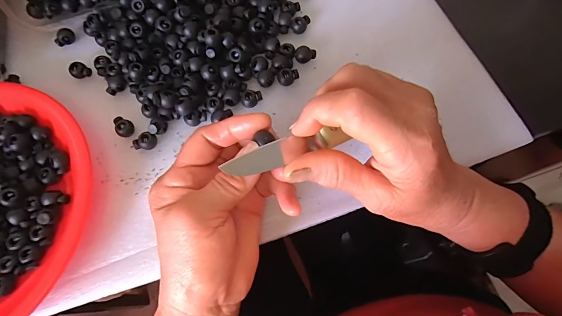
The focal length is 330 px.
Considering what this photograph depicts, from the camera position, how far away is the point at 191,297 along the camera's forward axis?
20.2 cm

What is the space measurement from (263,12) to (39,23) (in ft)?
0.741

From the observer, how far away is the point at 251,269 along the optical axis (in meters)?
0.229

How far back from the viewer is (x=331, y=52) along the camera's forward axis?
12.63 inches

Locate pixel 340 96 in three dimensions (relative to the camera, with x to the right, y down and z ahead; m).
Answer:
(0.032, -0.033, 0.182)

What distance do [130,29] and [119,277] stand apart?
0.726 ft

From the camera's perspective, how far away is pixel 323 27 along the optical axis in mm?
331

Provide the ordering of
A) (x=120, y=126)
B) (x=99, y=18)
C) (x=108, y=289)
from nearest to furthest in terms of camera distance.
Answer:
(x=108, y=289) < (x=120, y=126) < (x=99, y=18)

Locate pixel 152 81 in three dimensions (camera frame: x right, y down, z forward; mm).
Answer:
(-121, -72, 314)

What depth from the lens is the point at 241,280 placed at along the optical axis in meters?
0.222

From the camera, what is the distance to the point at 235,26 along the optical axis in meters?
0.312

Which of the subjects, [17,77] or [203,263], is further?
[17,77]

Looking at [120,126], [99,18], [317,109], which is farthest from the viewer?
[99,18]

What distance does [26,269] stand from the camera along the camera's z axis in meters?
0.254

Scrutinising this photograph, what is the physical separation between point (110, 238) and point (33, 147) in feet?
0.342

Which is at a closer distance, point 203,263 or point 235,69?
point 203,263

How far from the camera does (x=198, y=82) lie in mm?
297

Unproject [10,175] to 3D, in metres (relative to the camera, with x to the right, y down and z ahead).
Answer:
(-0.223, 0.015, 0.275)

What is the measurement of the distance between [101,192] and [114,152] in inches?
1.45

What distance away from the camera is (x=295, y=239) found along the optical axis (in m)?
0.465

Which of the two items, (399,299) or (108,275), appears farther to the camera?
(399,299)

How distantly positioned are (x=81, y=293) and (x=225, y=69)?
211 millimetres

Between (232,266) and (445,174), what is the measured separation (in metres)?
0.145
